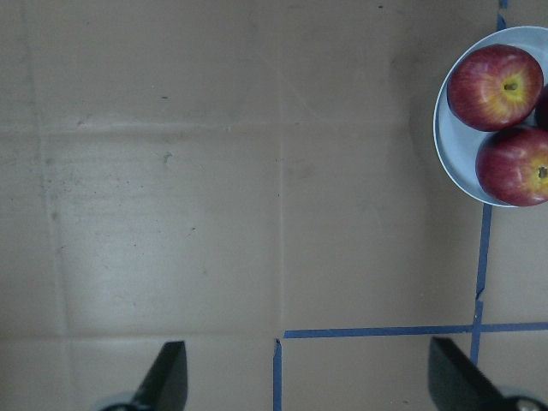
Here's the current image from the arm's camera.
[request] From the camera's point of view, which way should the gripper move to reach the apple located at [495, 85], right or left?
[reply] right
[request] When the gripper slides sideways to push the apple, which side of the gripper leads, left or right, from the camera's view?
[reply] right
